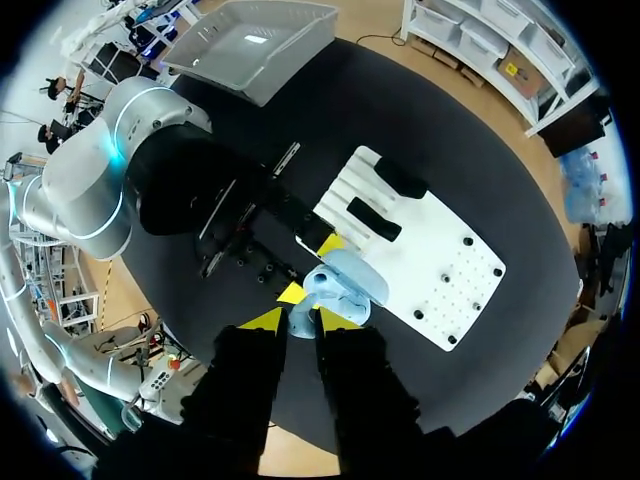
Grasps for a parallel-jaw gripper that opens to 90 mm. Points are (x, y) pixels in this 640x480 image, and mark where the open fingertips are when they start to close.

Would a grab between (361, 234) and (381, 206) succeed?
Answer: Yes

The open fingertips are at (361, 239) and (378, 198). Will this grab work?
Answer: Yes

